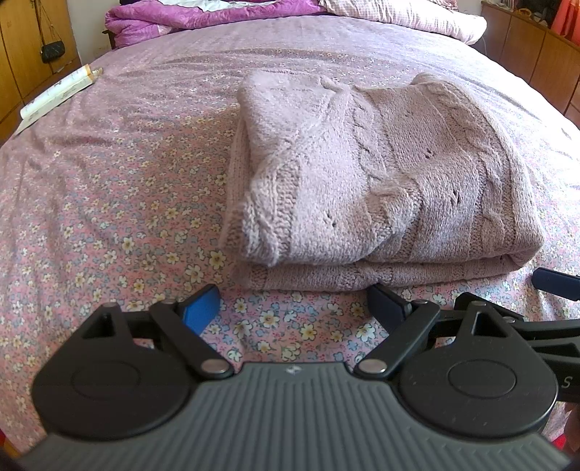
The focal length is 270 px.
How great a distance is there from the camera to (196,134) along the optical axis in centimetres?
25.0

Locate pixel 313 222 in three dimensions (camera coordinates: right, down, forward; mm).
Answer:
(8, 0, 118)

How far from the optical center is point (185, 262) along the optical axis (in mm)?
162

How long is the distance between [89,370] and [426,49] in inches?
34.63

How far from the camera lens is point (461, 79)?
425 mm

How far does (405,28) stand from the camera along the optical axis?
2.779 feet

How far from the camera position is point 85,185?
0.673ft

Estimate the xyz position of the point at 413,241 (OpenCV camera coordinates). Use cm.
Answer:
(6.3, 1.0, 13.3)

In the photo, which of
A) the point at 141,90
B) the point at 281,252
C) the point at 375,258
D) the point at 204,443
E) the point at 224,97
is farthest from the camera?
the point at 141,90

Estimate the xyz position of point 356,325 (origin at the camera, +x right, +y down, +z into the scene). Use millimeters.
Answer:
(35, 57, 140)

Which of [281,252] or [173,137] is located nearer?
[281,252]

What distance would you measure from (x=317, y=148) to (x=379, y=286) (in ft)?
0.26

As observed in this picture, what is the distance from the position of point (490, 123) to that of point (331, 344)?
189 millimetres

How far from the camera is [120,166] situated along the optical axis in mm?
223

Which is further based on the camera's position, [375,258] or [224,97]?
[224,97]

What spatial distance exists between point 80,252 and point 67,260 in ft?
0.05

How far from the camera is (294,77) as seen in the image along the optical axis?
225mm

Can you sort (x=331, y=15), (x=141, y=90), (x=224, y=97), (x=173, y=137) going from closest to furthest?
1. (x=173, y=137)
2. (x=224, y=97)
3. (x=141, y=90)
4. (x=331, y=15)

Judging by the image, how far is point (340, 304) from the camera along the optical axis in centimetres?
14.8

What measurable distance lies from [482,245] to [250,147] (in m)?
0.14

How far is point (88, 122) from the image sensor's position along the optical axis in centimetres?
30.5

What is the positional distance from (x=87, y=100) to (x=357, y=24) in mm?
889

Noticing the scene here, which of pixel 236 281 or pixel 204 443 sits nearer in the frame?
pixel 204 443
